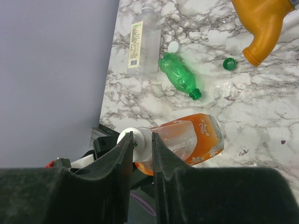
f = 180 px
1. How far should you strafe to line up with the white cap near column 140, row 142? Measure in cm.
Measured sideways from the fingers, the position of the white cap near column 140, row 142 is 0.3 cm to the left.
